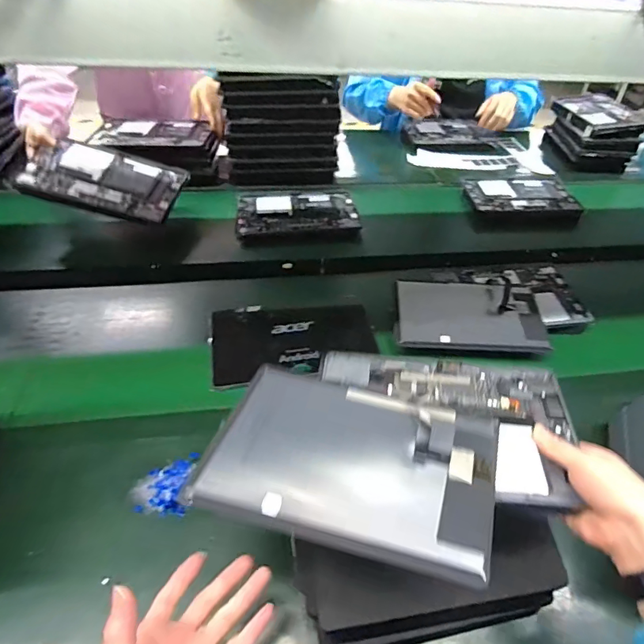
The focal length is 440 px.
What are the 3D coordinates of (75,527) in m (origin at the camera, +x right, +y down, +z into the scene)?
(-0.279, 0.240, 0.525)

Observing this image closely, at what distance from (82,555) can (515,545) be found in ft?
1.534

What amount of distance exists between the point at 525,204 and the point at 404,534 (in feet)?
2.970

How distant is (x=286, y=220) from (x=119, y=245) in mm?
419

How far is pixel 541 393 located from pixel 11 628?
596 millimetres

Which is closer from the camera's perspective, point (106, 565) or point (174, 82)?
point (106, 565)

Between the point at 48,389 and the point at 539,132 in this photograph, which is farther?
the point at 539,132

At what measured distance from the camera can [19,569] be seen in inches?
19.57

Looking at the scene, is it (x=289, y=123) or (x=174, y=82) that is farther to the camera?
(x=174, y=82)

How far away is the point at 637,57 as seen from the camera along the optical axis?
341mm

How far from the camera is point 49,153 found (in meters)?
0.943

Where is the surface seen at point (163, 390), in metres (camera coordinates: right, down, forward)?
(-0.265, 0.123, 0.793)

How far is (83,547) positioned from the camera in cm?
50.7

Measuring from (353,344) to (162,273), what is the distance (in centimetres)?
40.0

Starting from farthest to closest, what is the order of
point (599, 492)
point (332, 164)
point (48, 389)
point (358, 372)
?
point (332, 164) → point (48, 389) → point (358, 372) → point (599, 492)

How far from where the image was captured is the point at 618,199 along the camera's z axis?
1.166 metres

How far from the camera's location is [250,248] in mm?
932

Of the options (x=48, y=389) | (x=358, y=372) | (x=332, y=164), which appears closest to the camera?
(x=358, y=372)

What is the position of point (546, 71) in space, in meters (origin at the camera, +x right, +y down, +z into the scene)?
(0.182, -0.198, 0.356)

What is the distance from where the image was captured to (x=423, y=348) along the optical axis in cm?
65.6

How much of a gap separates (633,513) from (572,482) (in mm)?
52

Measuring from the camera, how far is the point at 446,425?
40.7 centimetres

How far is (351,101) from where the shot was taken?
55.43 inches
